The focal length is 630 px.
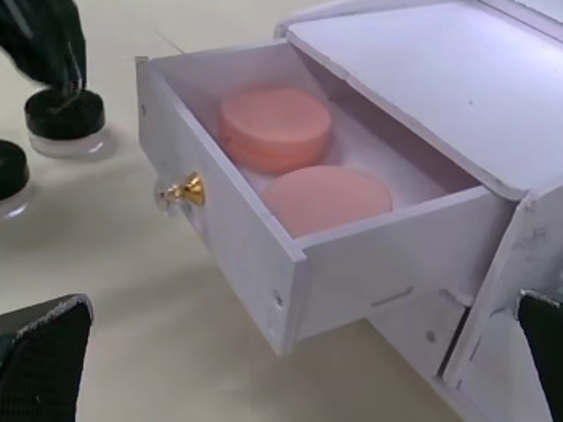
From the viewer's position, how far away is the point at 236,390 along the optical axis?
0.937ft

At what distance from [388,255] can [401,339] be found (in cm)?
9.0

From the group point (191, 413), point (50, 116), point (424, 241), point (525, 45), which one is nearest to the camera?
point (424, 241)

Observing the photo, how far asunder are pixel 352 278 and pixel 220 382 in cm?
10.6

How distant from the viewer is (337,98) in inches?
12.87

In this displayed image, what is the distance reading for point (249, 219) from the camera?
21.8 centimetres

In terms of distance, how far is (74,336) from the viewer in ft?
0.30

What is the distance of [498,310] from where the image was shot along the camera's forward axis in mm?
253

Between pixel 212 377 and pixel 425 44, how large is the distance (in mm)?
189

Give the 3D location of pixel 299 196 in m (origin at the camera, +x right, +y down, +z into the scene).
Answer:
(0.007, -0.006, 0.266)

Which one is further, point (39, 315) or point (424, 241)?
point (424, 241)

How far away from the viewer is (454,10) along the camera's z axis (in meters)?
0.36

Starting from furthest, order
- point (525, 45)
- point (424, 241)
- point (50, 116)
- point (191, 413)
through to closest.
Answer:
point (50, 116) > point (525, 45) > point (191, 413) > point (424, 241)

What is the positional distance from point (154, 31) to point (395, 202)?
387 millimetres

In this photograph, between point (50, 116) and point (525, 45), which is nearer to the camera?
point (525, 45)

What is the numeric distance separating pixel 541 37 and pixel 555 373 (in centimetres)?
28.8

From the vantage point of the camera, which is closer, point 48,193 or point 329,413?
point 329,413

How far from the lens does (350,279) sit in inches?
8.50

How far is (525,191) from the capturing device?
0.22 meters

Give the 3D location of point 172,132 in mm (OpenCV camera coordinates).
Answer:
(-46, -33, 268)

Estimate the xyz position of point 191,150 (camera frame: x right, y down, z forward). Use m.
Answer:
(-0.036, -0.024, 0.254)

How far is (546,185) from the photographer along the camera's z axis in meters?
0.22

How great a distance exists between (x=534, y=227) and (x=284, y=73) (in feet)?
0.49
